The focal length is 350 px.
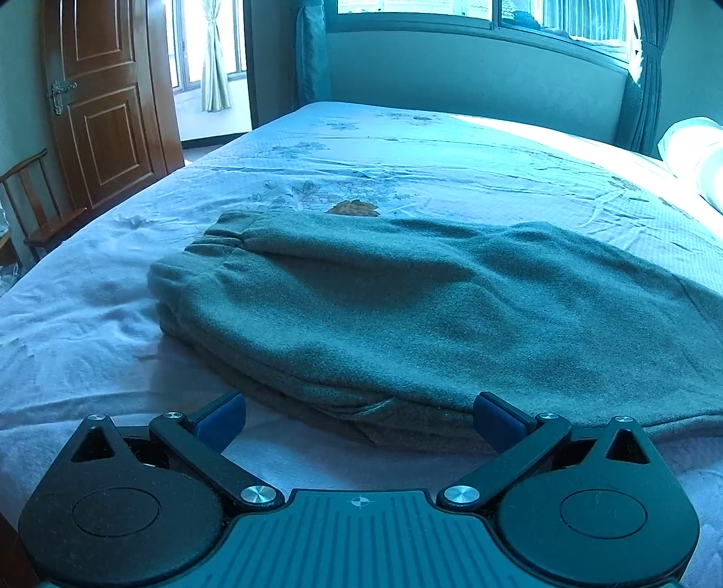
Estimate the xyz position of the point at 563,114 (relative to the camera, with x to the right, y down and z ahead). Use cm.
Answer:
(101.2, -92.1, 135.8)

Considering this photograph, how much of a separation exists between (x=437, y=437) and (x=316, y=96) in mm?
1629

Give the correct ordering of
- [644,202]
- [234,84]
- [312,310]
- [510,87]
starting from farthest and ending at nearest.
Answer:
[234,84] > [510,87] > [644,202] > [312,310]

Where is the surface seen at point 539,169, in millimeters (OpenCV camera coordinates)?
(322, -229, 544)

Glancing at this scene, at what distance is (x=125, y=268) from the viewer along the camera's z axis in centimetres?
30.0

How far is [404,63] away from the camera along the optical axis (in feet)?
4.56

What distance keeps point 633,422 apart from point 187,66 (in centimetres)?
426.9

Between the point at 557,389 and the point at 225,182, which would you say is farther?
the point at 225,182

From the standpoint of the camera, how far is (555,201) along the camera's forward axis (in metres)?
0.43

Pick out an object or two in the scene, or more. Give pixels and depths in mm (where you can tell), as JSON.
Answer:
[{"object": "window", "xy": [477, 9]}, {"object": "white pillow", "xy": [699, 163]}, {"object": "bed", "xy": [106, 344], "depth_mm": 215}, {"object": "chair", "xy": [31, 199]}, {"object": "wooden door", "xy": [100, 92]}]

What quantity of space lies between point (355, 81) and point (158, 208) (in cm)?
141.4

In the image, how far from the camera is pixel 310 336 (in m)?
0.20

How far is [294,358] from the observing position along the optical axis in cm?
17.4

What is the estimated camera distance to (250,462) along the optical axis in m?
0.15

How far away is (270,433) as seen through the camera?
0.17 meters

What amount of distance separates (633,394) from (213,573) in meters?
0.23

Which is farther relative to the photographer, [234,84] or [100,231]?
[234,84]

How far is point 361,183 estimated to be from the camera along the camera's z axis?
1.551 ft
